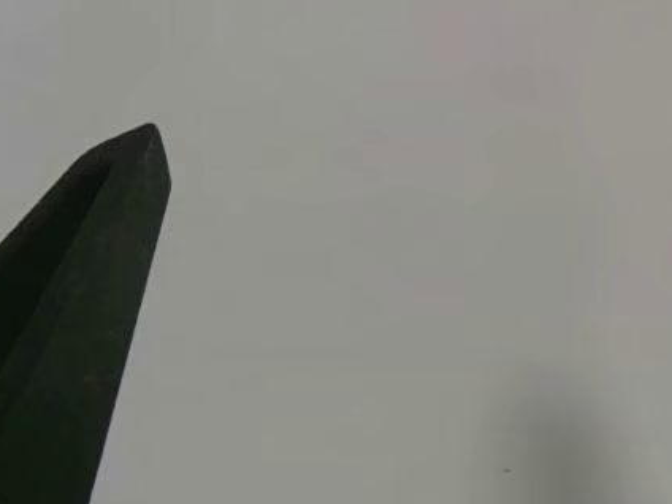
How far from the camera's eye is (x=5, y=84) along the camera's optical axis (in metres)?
0.290

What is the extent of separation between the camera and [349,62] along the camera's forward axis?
27.8cm

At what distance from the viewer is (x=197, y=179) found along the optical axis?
0.837 ft

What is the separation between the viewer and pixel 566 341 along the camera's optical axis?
0.685 ft

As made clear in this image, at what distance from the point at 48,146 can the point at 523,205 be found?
0.123m

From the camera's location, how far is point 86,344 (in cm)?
10.0

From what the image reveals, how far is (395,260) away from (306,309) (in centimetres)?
2.3

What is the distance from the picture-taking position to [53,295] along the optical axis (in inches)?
3.71

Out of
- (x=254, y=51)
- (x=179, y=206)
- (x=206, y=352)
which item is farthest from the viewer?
(x=254, y=51)

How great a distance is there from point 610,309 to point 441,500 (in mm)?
55

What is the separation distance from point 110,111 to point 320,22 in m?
0.063

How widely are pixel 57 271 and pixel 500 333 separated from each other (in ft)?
0.429

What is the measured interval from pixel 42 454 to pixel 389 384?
0.126 m

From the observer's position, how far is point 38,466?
0.087 metres

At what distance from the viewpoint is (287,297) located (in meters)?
0.227

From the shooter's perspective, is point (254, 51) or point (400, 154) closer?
point (400, 154)

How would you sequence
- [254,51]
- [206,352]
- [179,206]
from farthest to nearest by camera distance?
1. [254,51]
2. [179,206]
3. [206,352]

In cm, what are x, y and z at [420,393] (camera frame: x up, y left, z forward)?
(-2.8, -1.8, 20.6)

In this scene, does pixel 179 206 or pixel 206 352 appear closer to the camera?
pixel 206 352

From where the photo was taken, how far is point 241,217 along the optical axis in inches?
9.64

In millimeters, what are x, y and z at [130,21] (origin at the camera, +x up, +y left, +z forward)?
(68, 59, 304)

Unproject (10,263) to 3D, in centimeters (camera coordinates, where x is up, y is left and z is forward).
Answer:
(-0.1, 2.9, 9.8)
